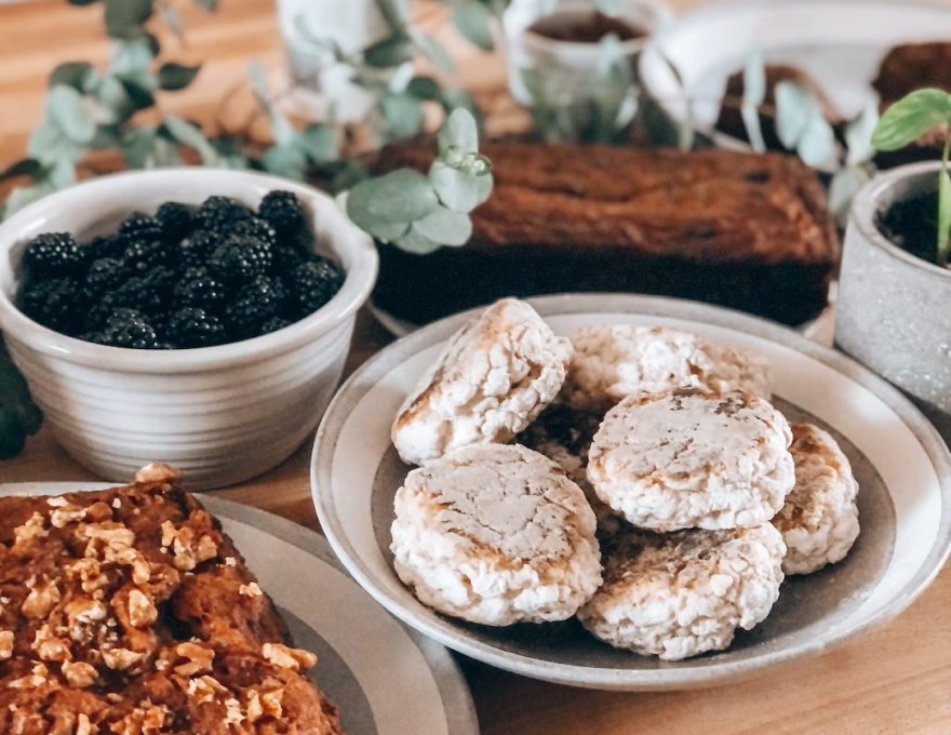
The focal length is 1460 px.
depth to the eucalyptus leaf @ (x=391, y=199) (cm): 57.5
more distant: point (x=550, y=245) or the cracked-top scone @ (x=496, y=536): point (x=550, y=245)
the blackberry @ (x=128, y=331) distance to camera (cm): 51.6
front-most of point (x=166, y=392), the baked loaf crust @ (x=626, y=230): point (x=166, y=392)
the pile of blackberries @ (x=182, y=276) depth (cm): 54.9
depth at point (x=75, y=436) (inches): 21.2
